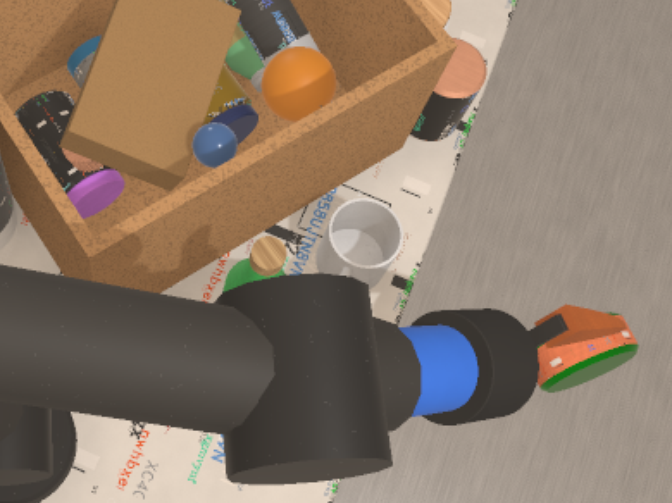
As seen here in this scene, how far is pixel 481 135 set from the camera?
81.90 inches

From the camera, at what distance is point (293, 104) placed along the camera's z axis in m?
1.036

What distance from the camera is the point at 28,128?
1034mm

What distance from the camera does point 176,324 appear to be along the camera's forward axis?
1.803ft

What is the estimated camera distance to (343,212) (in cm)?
107.5

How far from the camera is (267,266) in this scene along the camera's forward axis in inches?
33.75

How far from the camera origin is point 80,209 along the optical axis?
3.420 feet

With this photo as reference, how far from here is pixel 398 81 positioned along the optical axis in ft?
3.155

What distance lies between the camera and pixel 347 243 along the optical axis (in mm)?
1125
